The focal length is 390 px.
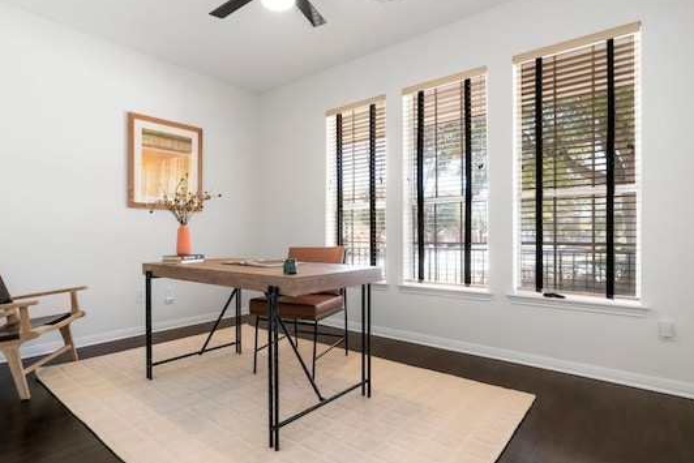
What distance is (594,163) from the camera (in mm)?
2913

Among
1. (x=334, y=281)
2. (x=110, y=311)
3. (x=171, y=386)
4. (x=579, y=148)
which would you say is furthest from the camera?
(x=110, y=311)

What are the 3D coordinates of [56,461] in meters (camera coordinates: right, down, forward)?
(-1.30, 1.03, 1.67)

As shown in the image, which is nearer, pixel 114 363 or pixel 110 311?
pixel 114 363

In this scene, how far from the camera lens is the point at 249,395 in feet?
7.83

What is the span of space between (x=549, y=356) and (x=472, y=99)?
2149 mm

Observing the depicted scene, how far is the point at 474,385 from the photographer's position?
8.70 feet

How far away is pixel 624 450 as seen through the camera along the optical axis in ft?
6.30

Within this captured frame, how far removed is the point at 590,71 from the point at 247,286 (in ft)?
9.33

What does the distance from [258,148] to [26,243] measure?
9.11 ft

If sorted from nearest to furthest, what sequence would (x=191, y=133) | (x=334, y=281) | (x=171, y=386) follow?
(x=334, y=281), (x=171, y=386), (x=191, y=133)

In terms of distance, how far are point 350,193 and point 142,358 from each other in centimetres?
253

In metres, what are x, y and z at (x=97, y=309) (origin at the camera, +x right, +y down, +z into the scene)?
(-2.31, 0.72, 3.47)

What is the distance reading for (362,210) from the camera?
4188 mm

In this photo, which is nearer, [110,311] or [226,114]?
[110,311]

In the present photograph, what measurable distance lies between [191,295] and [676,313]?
163 inches

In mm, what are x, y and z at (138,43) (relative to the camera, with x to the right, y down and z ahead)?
(-2026, -1821, 3654)

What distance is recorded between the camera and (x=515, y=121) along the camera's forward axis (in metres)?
3.19

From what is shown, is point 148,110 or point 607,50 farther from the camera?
point 148,110

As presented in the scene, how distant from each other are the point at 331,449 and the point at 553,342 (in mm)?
1979

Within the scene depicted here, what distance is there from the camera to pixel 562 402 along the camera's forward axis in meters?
2.44

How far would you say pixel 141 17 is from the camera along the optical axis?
3.23 meters

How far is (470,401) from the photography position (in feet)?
7.88
